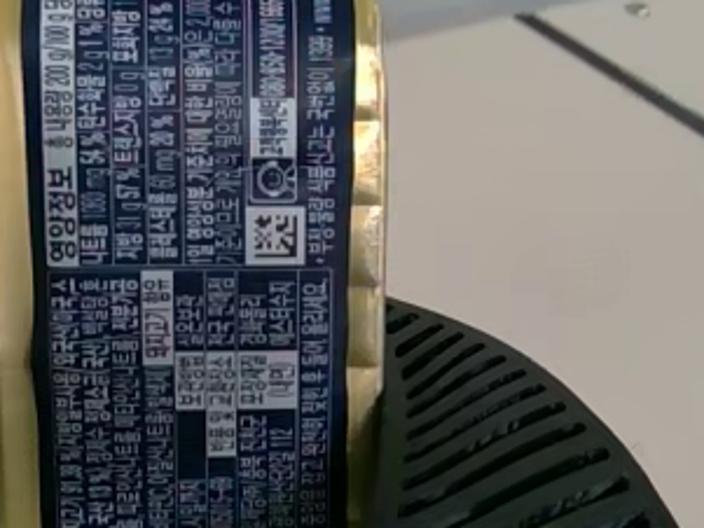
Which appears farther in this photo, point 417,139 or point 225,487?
point 417,139

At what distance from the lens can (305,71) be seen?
0.339 feet

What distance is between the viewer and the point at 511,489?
0.096 m

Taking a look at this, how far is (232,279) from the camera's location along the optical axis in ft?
0.339

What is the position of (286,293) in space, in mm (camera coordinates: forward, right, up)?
(105, -8, -3)

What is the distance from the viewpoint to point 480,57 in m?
0.452

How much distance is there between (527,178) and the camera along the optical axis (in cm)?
38.6

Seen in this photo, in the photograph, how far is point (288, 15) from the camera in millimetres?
103

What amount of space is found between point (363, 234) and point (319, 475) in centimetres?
2.9

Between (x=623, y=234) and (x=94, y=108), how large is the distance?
30.7cm

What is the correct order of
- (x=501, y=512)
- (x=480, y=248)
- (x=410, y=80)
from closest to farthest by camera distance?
(x=501, y=512), (x=480, y=248), (x=410, y=80)

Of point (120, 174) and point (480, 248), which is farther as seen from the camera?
point (480, 248)

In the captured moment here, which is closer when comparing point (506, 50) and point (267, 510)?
point (267, 510)

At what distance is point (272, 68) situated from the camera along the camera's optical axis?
0.103m

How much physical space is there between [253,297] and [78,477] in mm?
29

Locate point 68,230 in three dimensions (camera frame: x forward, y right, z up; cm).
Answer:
(9.9, -3.2, 0.4)

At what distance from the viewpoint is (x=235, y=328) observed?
0.104 metres

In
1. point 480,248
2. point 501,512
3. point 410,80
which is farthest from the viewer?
point 410,80

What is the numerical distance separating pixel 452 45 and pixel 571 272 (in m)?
0.154

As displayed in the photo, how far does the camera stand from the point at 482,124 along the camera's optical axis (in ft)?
1.334

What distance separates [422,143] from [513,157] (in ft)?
0.132

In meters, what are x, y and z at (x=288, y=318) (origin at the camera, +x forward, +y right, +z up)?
(0.105, -0.007, -0.006)

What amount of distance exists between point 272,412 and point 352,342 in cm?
1.2
